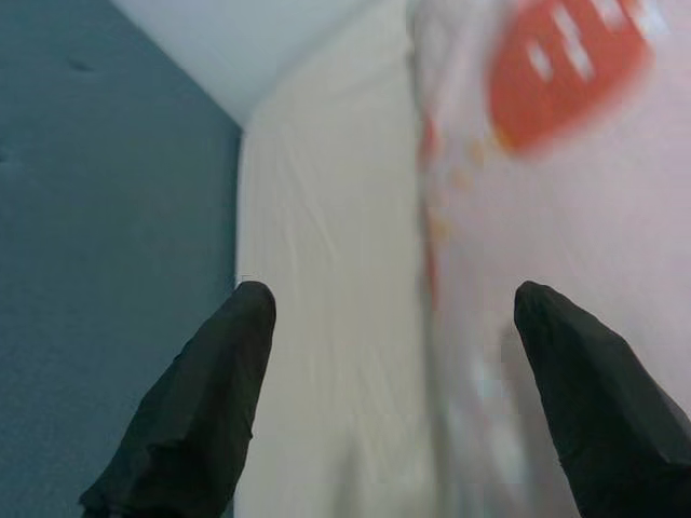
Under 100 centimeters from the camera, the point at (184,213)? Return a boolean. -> true
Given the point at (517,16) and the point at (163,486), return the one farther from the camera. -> Of the point at (517,16) and the point at (163,486), the one farther from the camera is the point at (517,16).
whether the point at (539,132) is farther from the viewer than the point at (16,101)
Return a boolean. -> false
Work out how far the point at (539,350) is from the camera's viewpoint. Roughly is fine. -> The point at (539,350) sits 9 centimeters from the camera.
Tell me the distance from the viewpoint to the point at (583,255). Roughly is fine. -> The z-distance from the camera to the point at (583,255) is 13 centimeters.
